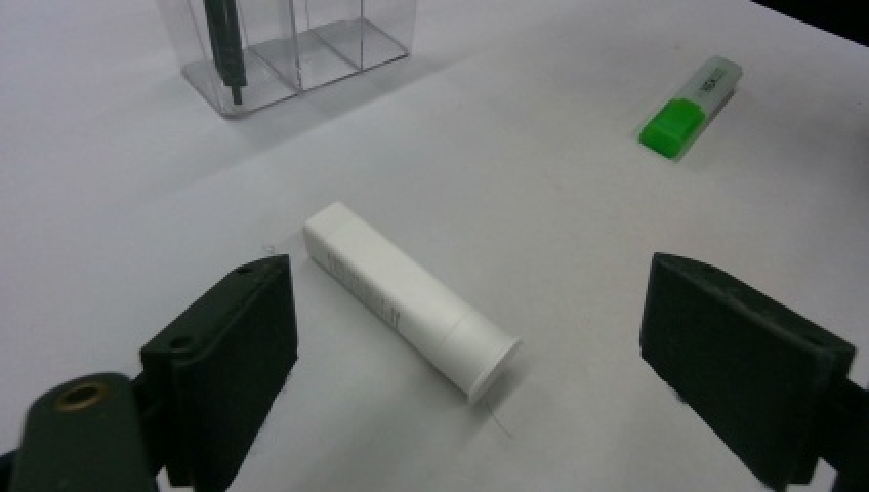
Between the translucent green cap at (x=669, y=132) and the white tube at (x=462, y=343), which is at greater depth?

The translucent green cap lies farther out.

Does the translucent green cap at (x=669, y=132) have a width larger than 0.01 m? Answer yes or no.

yes

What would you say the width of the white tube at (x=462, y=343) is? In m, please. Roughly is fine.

0.02 m wide.

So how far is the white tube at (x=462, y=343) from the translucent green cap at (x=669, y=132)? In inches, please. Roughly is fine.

roughly 7 in

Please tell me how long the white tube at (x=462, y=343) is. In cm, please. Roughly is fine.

It comes to about 9 cm.

